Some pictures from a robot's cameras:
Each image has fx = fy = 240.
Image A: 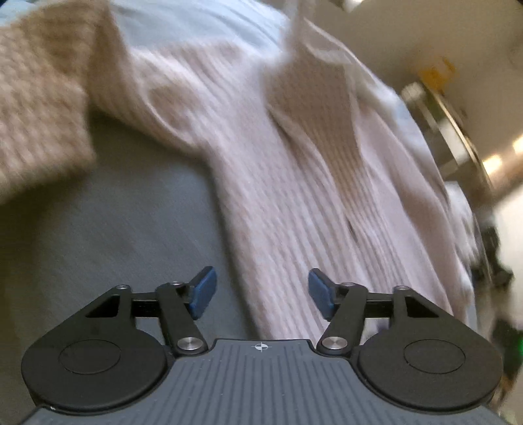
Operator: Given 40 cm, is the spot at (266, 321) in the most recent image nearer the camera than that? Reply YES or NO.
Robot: YES.
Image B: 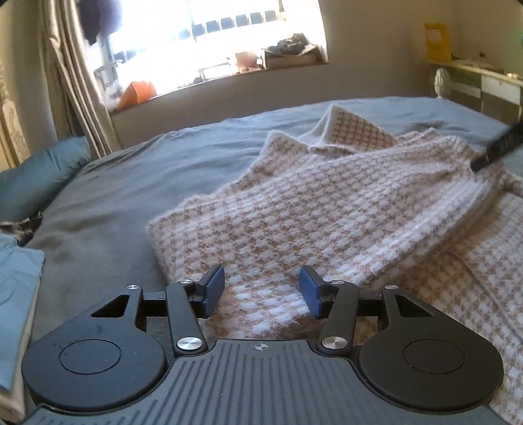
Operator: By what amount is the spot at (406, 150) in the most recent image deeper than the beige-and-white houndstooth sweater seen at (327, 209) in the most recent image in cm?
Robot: Estimated 6.9 cm.
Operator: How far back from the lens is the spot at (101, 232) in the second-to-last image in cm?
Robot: Its depth is about 15.6 cm.
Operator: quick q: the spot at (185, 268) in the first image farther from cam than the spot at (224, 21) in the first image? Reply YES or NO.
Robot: NO.
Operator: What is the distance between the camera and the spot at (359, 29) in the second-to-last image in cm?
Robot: Depth: 116.3 cm.
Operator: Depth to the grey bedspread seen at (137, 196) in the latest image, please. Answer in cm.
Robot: 38.0 cm from the camera.
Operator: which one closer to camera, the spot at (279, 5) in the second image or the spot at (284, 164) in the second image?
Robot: The spot at (284, 164) in the second image is in front.
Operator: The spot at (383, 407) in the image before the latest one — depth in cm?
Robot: I'd estimate 3.6 cm.
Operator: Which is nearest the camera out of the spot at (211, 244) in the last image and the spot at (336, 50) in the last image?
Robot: The spot at (211, 244) in the last image, by the look of it.
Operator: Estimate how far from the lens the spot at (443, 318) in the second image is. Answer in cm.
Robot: 6.5 cm.
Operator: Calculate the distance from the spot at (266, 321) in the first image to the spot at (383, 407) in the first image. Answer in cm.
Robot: 15.5 cm
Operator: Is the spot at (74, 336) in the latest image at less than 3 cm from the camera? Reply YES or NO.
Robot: NO.
